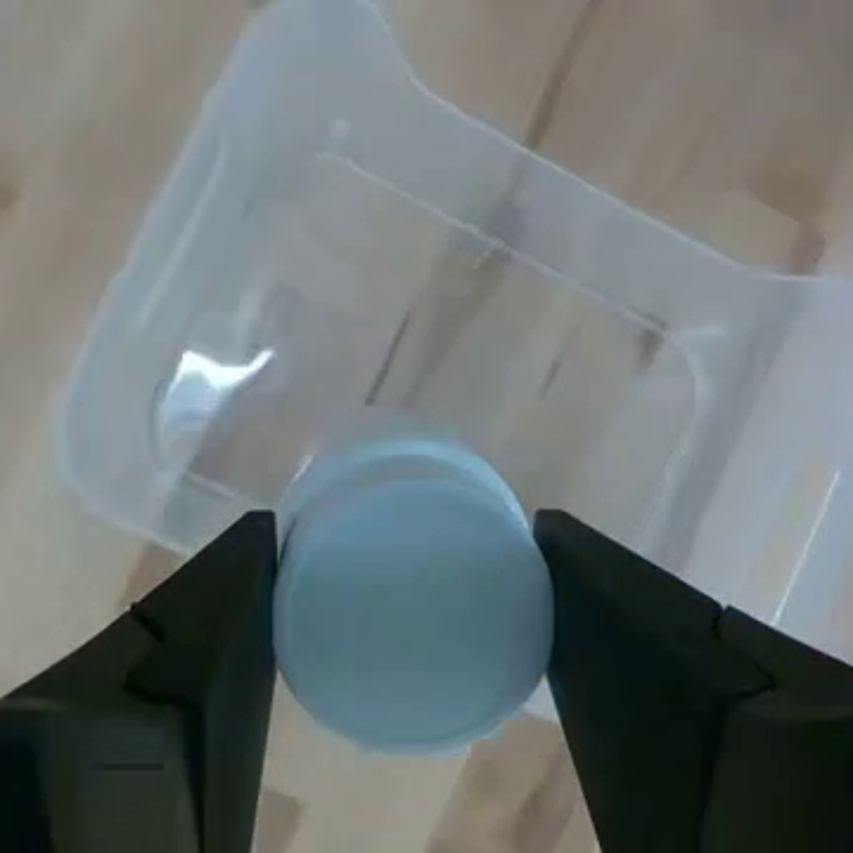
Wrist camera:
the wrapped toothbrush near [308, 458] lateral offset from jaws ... No wrapped toothbrush in view.
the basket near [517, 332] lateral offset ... Right by 5.0cm.
